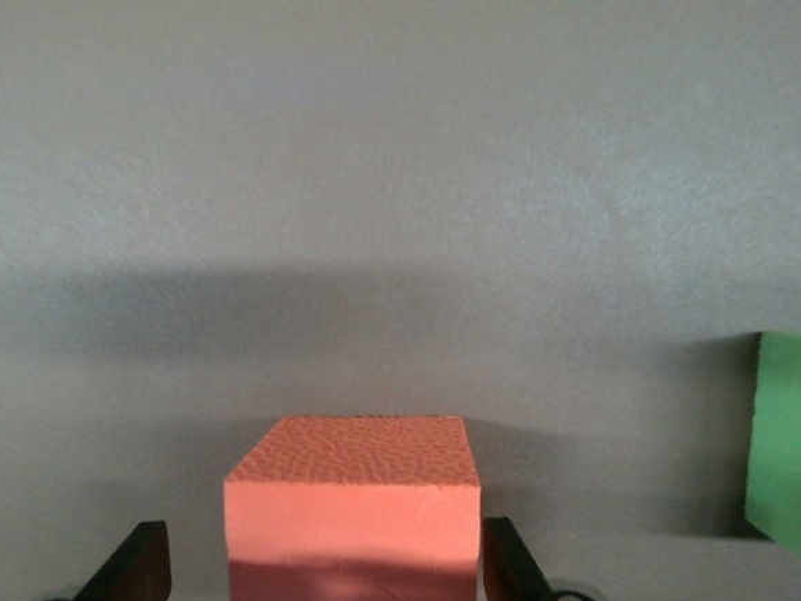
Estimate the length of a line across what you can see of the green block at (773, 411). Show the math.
Physical span ≈ 5.9 cm
Edges: (773, 333), (773, 539)
Span in the image = 539 − 333 = 206 px
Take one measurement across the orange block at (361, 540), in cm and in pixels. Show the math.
Physical span ≈ 5.5 cm
Edges: (227, 540), (478, 540)
Span in the image = 478 − 227 = 251 px
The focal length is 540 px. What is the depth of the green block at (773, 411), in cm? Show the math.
Depth = focal length × physical span ÷ span in the image = 540 × 5.9 ÷ 206 = 15.5 cm
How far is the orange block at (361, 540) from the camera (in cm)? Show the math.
Depth = focal length × physical span ÷ span in the image = 540 × 5.5 ÷ 251 = 11.8 cm
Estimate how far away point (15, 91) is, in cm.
17.5
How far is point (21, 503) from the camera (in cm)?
19.4
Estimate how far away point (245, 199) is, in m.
0.17
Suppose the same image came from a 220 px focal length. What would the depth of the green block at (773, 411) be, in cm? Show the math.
Depth = focal length × physical span ÷ span in the image = 220 × 5.9 ÷ 206 = 6.3 cm
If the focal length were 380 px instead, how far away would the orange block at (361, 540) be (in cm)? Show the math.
Depth = focal length × physical span ÷ span in the image = 380 × 5.5 ÷ 251 = 8.3 cm
